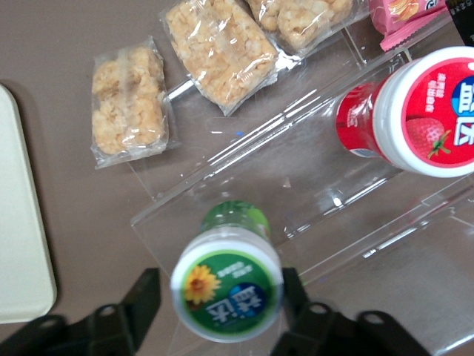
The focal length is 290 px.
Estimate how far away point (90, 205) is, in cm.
30.9
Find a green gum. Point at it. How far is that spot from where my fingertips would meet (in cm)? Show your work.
Where the fingertips would meet: pixel (222, 276), depth ≈ 15.5 cm
Green gum: pixel (226, 293), depth ≈ 13.7 cm
Ahead = object depth - fingertip depth = 13.7 - 15.5 = -1.8 cm
Right of the fingertips ≈ 0.3 cm
Down from the fingertips ≈ 0.2 cm
Total distance = √(ahead² + right² + down²) = √((-1.8)² + 0.3² + 0.2²) = 1.8 cm
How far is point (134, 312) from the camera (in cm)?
11.0
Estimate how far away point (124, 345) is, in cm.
8.0
